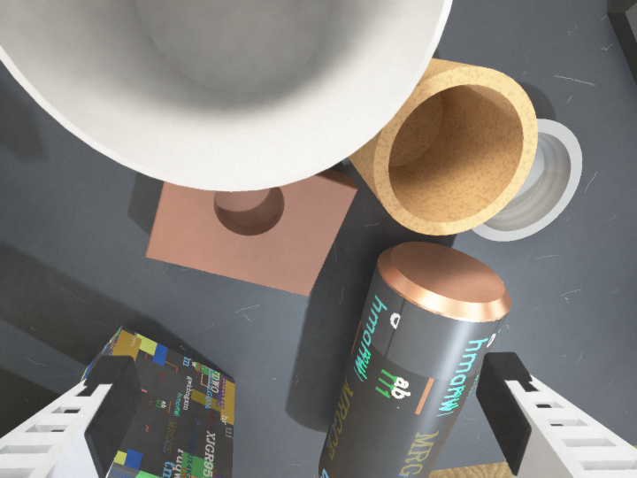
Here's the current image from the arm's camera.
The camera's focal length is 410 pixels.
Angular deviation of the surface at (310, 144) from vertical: 2 deg
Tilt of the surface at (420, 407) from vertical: 77 deg
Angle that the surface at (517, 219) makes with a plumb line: 23 deg
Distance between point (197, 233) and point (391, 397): 4 inches
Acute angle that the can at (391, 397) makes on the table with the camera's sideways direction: 79 deg
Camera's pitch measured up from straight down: 29 deg
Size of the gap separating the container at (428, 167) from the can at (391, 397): 1 inch
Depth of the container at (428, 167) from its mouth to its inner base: 2 inches
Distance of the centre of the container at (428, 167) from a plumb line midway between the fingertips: 3 inches
